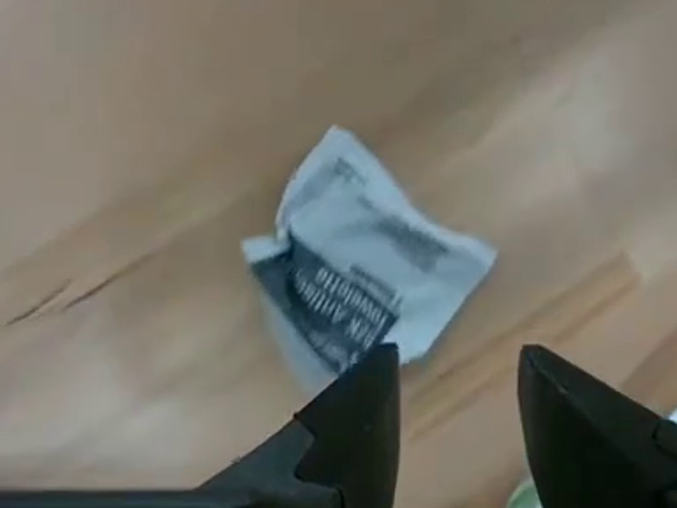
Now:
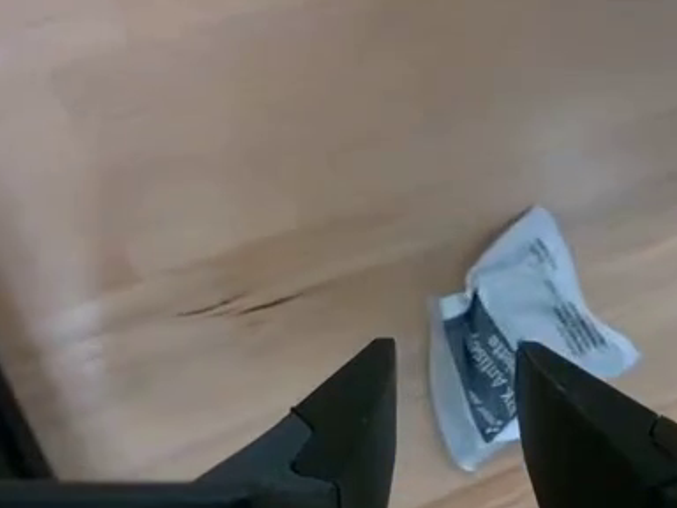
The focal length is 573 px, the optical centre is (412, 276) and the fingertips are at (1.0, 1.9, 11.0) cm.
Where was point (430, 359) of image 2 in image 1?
[262, 312]
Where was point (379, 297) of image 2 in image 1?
[197, 259]
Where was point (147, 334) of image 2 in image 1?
out of view
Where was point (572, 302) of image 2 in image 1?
[395, 214]
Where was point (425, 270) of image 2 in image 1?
[232, 221]
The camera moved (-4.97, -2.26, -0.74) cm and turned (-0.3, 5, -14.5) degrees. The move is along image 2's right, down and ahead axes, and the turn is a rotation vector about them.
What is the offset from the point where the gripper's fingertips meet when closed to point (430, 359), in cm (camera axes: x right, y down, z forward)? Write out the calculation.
Same point in image 1: (262, 312)
Lens distortion: small
With the camera's turn undone = (262, 312) rotated by (0.3, -5, 14.5) degrees = (204, 264)
Disparity in x = 204 - 430 = -226 px
Pixels from centre = 204 - 412 = -208 px
Depth = (focal length * move right - pixels from centre * move ahead) / disparity = (573 * (-4.97) - (-208) * (-0.74)) / (-226) = (-2847.81 - 153.92) / (-226) = -3001.73 / (-226) = 13.3 cm
Right of the camera = (x - centre x) * depth / focal length = (430 - 412) * 13.3 / 573 = 0.4 cm
Down from the camera = (y - centre y) * depth / focal length = (359 - 276) * 13.3 / 573 = 1.9 cm
From the fingertips = (right, down, depth) - fingertips = (0.4, 1.9, 13.3) - (1.0, 1.9, 11.0) = (-0.6, 0.0, 2.3) cm
Between the fingers? no
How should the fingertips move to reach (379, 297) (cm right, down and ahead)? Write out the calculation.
Same point in image 1: (197, 259)
Lens distortion: small
With the camera's turn undone = (197, 259) rotated by (0.3, -5, 14.5) degrees = (150, 194)
Disparity in x = 150 - 379 = -229 px
Pixels from centre = 150 - 412 = -262 px
Depth = (focal length * move right - pixels from centre * move ahead) / disparity = (573 * (-4.97) - (-262) * (-0.74)) / (-229) = (-2847.81 - 193.88) / (-229) = -3041.69 / (-229) = 13.3 cm
Right of the camera = (x - centre x) * depth / focal length = (379 - 412) * 13.3 / 573 = -0.8 cm
Down from the camera = (y - centre y) * depth / focal length = (297 - 276) * 13.3 / 573 = 0.5 cm
From the fingertips = (right, down, depth) - fingertips = (-0.8, 0.5, 13.3) - (1.0, 1.9, 11.0) = (-1.8, -1.4, 2.3) cm
Between the fingers? no
